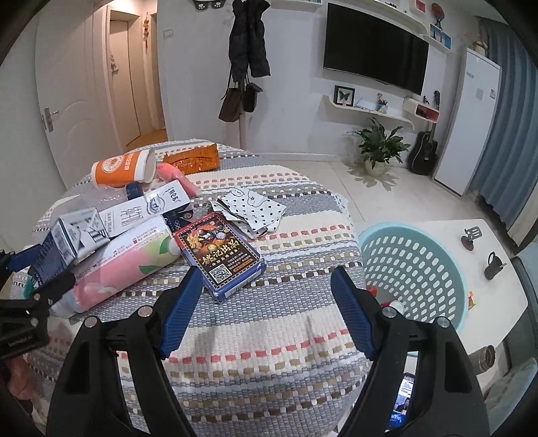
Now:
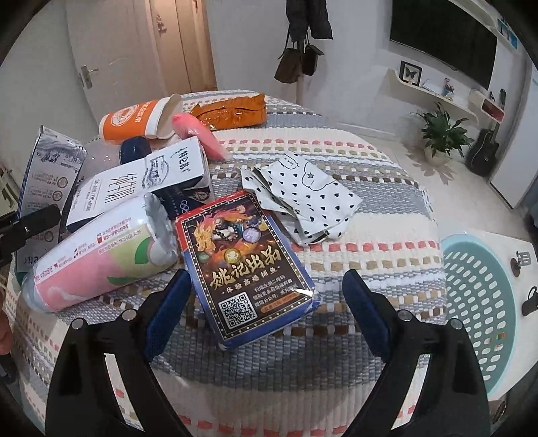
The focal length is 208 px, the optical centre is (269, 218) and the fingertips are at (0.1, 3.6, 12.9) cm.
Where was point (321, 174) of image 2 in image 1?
[259, 196]
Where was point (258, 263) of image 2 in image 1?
[227, 248]
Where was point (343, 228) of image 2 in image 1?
[276, 224]
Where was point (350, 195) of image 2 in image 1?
[278, 205]
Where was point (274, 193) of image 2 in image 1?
[232, 211]
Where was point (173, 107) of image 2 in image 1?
[151, 157]
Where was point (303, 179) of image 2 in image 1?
[248, 201]
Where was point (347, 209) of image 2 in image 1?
[277, 214]
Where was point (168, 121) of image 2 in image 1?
[149, 169]
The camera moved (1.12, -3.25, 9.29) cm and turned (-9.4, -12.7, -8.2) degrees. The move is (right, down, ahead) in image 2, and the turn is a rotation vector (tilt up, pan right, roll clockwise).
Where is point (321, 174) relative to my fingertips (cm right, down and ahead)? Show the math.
Match in image 1: (259, 196)
Lens distortion: too large to triangulate
Depth ≈ 16.0 cm
Right of the camera ≈ 4.2 cm
Down from the camera ≈ -3.5 cm
From the fingertips = (right, down, depth) − fingertips = (4.2, -3.5, 16.0) − (0.1, 3.6, 12.9) = (4.1, -7.1, 3.1) cm
Would the fingertips close on that exact spot? no
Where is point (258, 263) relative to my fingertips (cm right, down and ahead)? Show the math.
Match in image 1: (227, 248)
Lens distortion: small
Corrected for the turn = (227, 248) rotated by (9.4, 12.7, 8.2) degrees = (272, 211)
Shift in y = 211 − 263 = -52 px
Pixels from centre = 211 − 218 = -7 px
Depth = (focal length × move down − pixels from centre × move ahead) ÷ shift = (208 × (-3.25) − (-7) × 9.29) ÷ (-52) = (-676 − (-65.03)) ÷ (-52) = -610.97 ÷ (-52) = 11.7 cm
Right of the camera = (x − centre x) × depth ÷ focal length = (258 − 269) × 11.7 ÷ 208 = -0.6 cm
Down from the camera = (y − centre y) × depth ÷ focal length = (263 − 218) × 11.7 ÷ 208 = 2.5 cm
From the fingertips = (right, down, depth) − fingertips = (-0.6, 2.5, 11.7) − (0.1, 3.6, 12.9) = (-0.7, -1.1, -1.2) cm
Would the fingertips close on that exact spot? maybe
